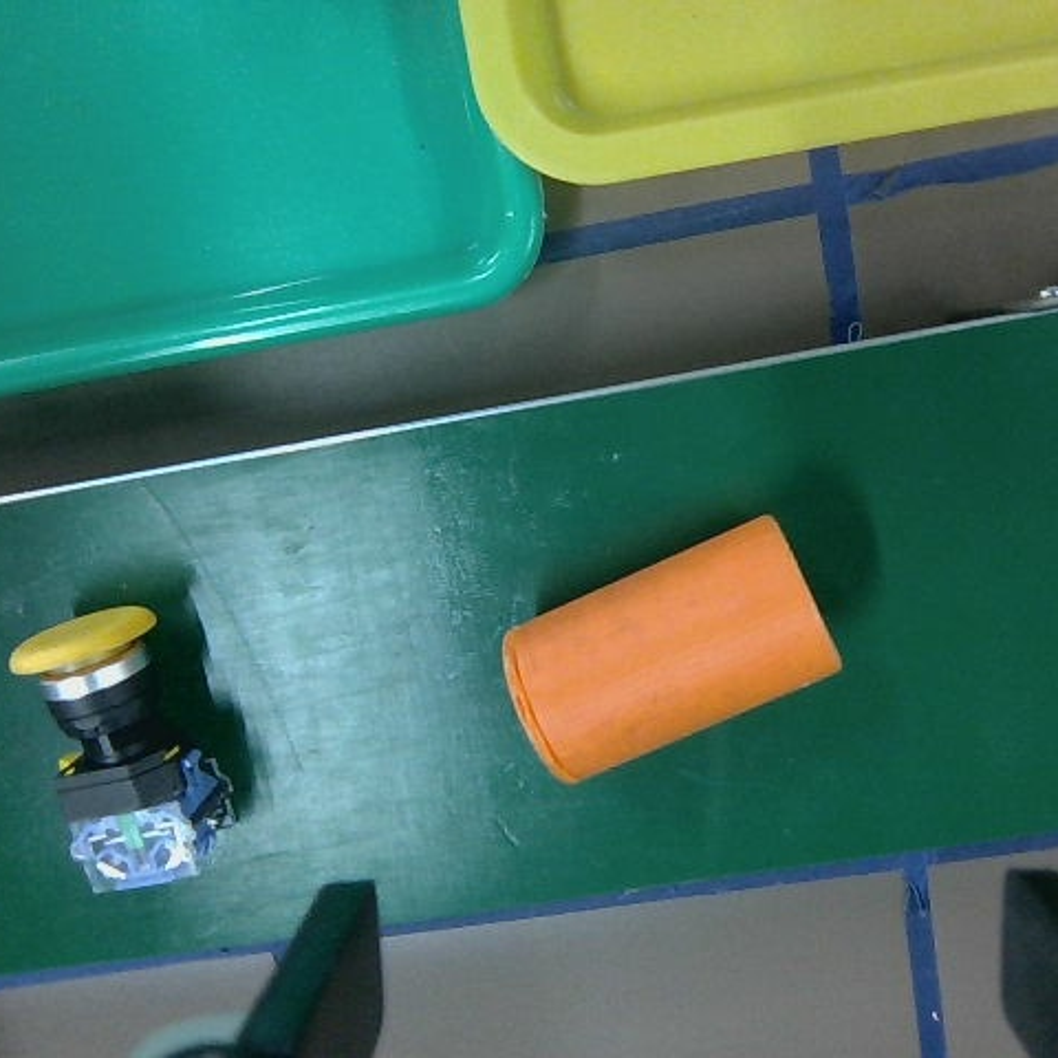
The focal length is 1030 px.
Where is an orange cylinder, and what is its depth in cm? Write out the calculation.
Pixel: (695, 640)
Endpoints: (521, 717), (807, 590)
Size in pixels = √((807 − 521)² + (717 − 590)²) = 313 px
Actual size ≈ 8.1 cm
Depth = focal length × actual size ÷ size in pixels = 1030 × 8.1 ÷ 313 = 26.7 cm
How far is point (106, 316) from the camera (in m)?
0.353
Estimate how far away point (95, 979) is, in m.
0.407
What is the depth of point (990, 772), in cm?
29.9
